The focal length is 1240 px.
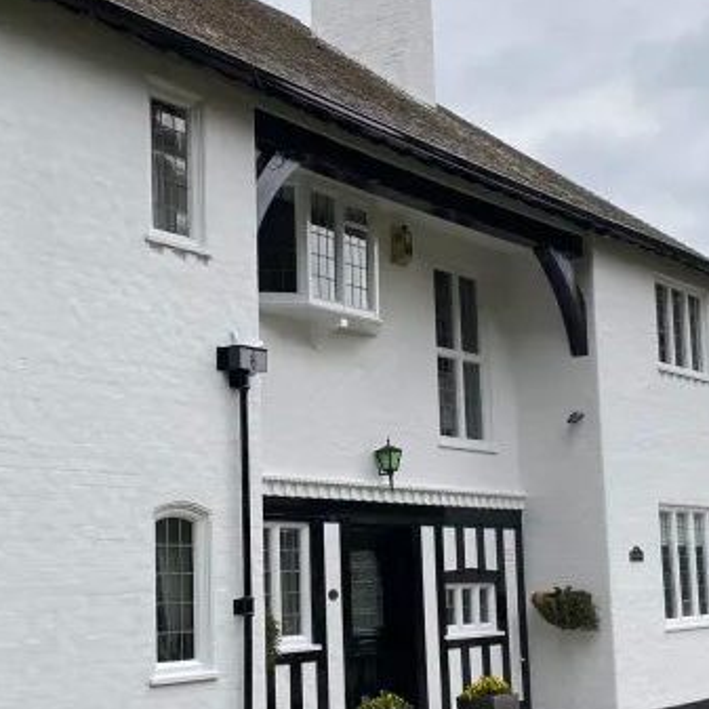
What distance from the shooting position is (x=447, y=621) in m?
13.9

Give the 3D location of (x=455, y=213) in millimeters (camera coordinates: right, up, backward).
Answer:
(1043, 1465, -13234)

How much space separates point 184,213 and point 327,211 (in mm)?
2795

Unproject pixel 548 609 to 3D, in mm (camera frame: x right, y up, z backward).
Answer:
(2243, -2962, -14514)

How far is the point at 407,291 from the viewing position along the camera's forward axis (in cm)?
1396

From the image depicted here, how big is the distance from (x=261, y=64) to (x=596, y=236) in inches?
231

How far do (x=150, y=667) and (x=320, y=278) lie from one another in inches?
190

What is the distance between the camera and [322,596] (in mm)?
11980

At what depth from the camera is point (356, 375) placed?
42.3ft

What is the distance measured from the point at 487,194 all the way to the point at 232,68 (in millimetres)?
4329

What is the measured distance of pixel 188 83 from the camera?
387 inches

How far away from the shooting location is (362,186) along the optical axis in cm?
1193

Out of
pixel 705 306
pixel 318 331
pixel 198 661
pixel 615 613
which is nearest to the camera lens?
pixel 198 661

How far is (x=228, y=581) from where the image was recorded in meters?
9.46

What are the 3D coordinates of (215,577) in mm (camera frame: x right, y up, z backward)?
(-1059, -1704, -9365)

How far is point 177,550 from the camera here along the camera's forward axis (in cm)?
931

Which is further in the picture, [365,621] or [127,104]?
[365,621]

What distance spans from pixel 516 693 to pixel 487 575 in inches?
57.7

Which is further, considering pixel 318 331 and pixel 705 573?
pixel 705 573

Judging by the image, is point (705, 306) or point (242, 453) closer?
point (242, 453)

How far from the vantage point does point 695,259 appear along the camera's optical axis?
16.9 m

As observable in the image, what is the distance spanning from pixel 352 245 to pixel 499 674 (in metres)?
5.42

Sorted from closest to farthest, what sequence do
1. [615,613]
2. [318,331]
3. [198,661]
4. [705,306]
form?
[198,661]
[318,331]
[615,613]
[705,306]
